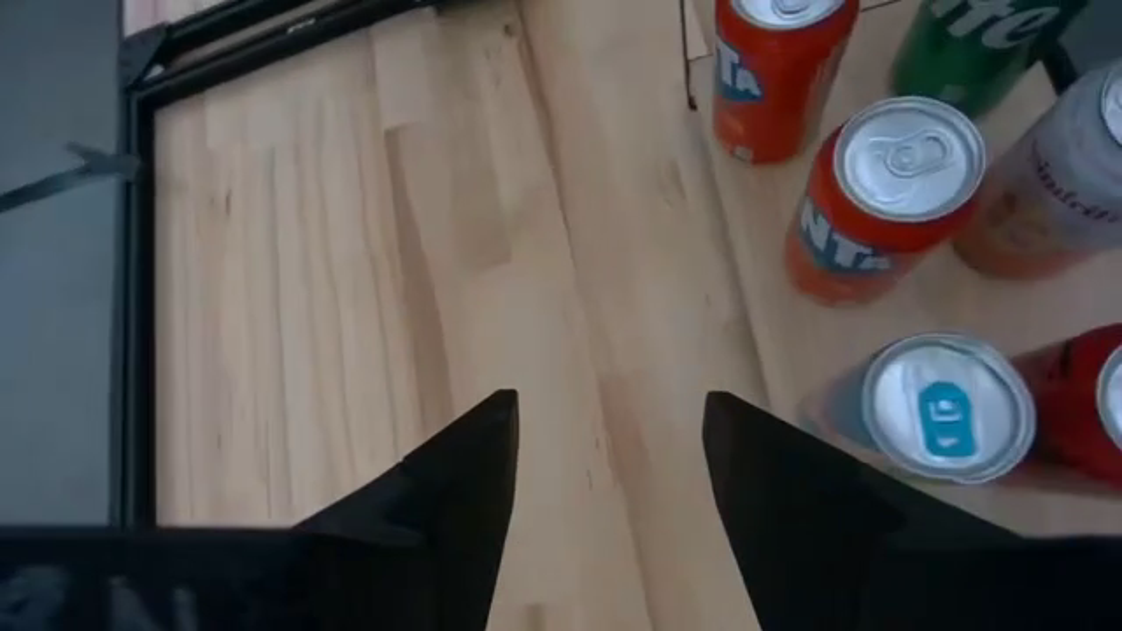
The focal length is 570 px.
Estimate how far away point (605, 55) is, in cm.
46.1
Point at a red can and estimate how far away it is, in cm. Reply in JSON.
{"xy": [1070, 370], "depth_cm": 20.7}
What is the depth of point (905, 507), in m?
0.06
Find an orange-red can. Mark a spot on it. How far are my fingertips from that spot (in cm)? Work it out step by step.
Where the fingertips would meet: at (617, 420), depth: about 11.0 cm
Orange-red can: at (781, 35), depth: about 25.0 cm
Ahead = object depth - fingertip depth = 25.0 - 11.0 = 14.0 cm
Right of the fingertips: about 8.6 cm
Down from the fingertips: about -14.5 cm
Total distance = sqrt(ahead^2 + right^2 + down^2) = sqrt(14.0^2 + 8.6^2 + (-14.5)^2) = 21.9 cm
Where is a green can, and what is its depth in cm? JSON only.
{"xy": [975, 42], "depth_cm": 27.2}
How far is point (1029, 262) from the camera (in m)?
0.28
